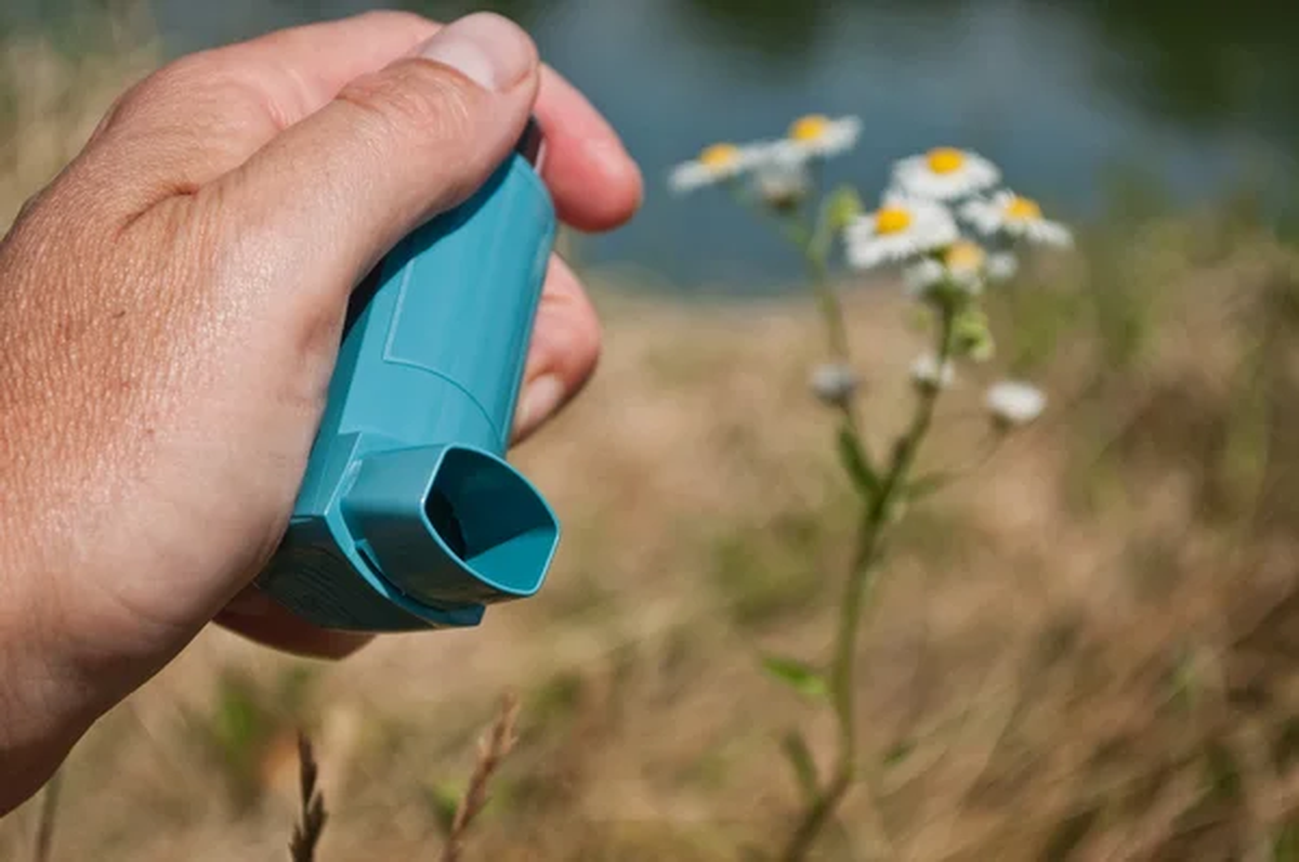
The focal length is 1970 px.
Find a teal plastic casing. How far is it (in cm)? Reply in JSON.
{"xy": [427, 429], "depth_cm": 24.9}
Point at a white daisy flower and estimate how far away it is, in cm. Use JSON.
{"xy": [945, 174], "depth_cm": 32.5}
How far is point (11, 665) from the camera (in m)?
0.236
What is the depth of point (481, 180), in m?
0.276
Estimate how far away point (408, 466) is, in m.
0.236
